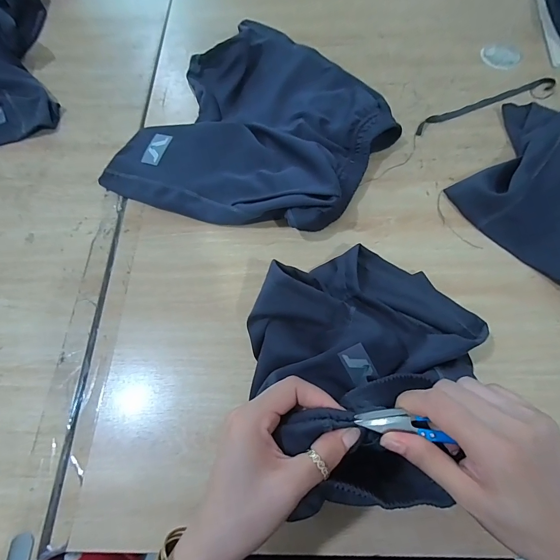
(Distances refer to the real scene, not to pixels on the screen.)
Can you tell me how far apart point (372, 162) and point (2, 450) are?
1.866 ft

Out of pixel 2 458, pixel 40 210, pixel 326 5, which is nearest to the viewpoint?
pixel 2 458

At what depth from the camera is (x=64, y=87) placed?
0.570 meters

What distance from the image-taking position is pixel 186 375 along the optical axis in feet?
1.254

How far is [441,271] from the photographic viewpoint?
1.407ft

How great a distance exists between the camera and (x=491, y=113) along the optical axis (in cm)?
52.9

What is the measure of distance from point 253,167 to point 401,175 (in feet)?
0.694

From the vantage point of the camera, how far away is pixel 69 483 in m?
0.344

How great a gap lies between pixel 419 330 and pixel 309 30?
56.1cm

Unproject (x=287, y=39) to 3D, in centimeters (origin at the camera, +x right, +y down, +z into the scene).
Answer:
(1.4, -42.1, 59.2)

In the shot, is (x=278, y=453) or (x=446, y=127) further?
(x=446, y=127)

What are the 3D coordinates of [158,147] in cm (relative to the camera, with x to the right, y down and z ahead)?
(-17.7, -19.3, 49.3)

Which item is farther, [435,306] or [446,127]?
[446,127]

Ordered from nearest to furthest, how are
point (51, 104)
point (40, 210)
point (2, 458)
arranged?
point (2, 458), point (40, 210), point (51, 104)

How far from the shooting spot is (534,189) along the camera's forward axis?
1.378 feet

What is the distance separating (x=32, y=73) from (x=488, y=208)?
29.60 inches

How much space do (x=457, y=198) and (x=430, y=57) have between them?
1.007ft

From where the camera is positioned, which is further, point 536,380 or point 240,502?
point 536,380

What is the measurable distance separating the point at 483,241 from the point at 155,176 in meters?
0.450

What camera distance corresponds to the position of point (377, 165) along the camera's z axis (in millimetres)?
493

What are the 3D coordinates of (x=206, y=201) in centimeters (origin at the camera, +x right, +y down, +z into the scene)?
(-10.0, -10.7, 46.3)

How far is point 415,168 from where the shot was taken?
1.613 feet

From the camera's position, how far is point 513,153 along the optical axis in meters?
0.490
